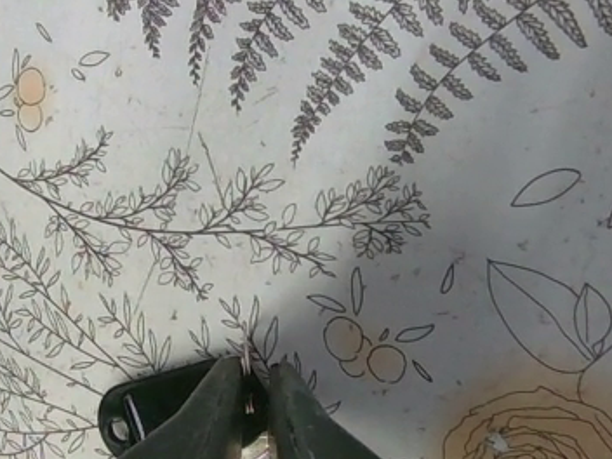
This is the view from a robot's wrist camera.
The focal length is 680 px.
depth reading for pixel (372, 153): 14.0 cm.
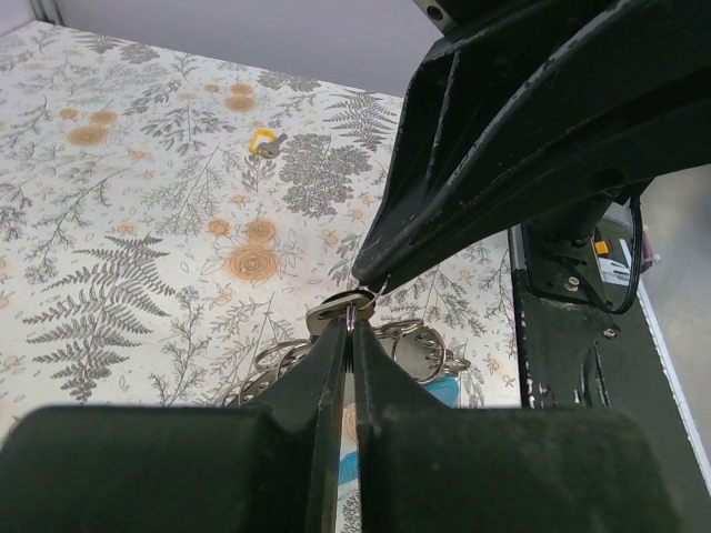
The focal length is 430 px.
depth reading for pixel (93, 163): 43.8 cm.
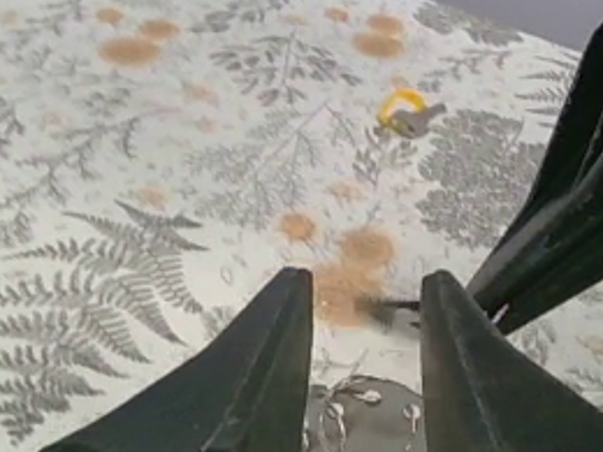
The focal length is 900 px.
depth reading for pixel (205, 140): 53.9 cm.
